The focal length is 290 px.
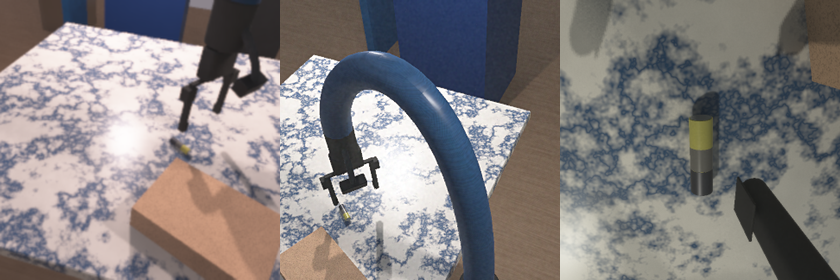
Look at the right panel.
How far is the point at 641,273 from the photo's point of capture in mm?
219

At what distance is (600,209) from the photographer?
19.5 centimetres

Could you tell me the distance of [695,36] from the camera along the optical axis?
16.6cm

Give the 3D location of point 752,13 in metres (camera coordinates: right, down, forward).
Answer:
(0.028, -0.070, 0.167)

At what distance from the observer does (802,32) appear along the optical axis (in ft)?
0.575

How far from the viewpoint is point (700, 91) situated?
0.177 m

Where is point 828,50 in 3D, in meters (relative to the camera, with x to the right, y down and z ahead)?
(0.064, -0.046, 0.160)

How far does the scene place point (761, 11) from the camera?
167 mm

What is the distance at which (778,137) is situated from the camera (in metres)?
0.196

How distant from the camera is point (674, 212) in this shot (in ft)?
0.669

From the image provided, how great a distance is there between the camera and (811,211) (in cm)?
22.0

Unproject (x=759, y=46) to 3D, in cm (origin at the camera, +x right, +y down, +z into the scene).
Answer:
(3.3, -5.4, 17.4)
